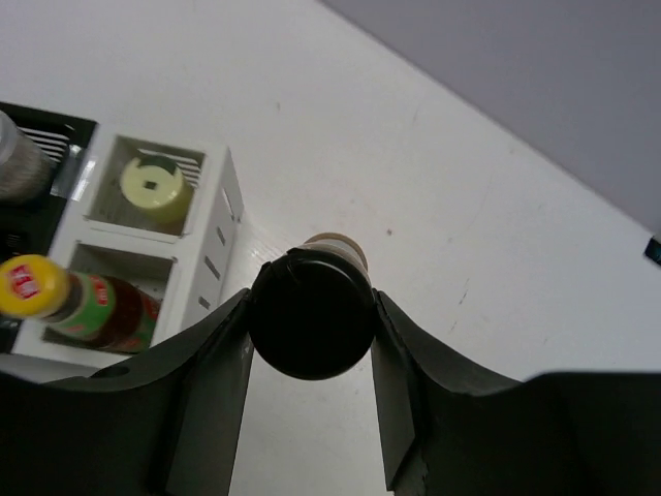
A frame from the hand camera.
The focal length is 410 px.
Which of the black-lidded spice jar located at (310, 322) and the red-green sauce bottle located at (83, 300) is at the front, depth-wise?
the black-lidded spice jar
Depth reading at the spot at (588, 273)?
0.488 m
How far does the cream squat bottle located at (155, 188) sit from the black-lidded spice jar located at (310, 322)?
0.233 m
